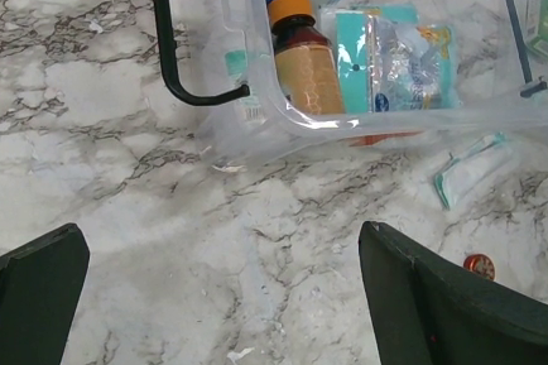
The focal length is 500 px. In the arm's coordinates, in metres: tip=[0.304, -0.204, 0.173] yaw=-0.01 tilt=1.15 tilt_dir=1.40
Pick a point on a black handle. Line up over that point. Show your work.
Black handle: pixel (167, 42)
Spot straight below the gripper: (139, 264)
Offset right in the picture ≈ -0.005 m, ignoring height (the point only appears right of the landing spot because of the viewpoint)
Offset up in the picture ≈ 0.100 m
Picture right, in the arm's axes = (cos(yaw), sin(yaw)) = (cos(-0.01), sin(-0.01)) = (1.000, -0.010)
Picture up, in the arm's axes = (-sin(yaw), cos(yaw)) = (0.010, 1.000)
Move = offset right × picture right + offset up × picture up = -0.005 × (1.000, -0.010) + 0.100 × (0.010, 1.000) = (-0.004, 0.100) m
Goal = tip + move = (0.304, -0.204) + (-0.004, 0.100) = (0.300, -0.104) m
Length of the move = √((-0.004)² + 0.100²) = 0.100 m
Lined up already (within 0.02 m)? 0.100 ≥ 0.02, so no
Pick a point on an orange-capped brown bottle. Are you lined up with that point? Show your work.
Orange-capped brown bottle: pixel (304, 57)
Spot straight below the gripper: (139, 264)
Offset right in the picture ≈ 0.089 m
Offset up in the picture ≈ 0.127 m
Picture right, in the arm's axes = (cos(yaw), sin(yaw)) = (cos(-0.01), sin(-0.01)) = (1.000, -0.010)
Picture up, in the arm's axes = (-sin(yaw), cos(yaw)) = (0.010, 1.000)
Move = offset right × picture right + offset up × picture up = 0.089 × (1.000, -0.010) + 0.127 × (0.010, 1.000) = (0.090, 0.126) m
Goal = tip + move = (0.304, -0.204) + (0.090, 0.126) = (0.394, -0.078) m
Length of the move = √(0.090² + 0.126²) = 0.155 m
Lined up (within 0.02 m)? 0.155 ≥ 0.02, so no
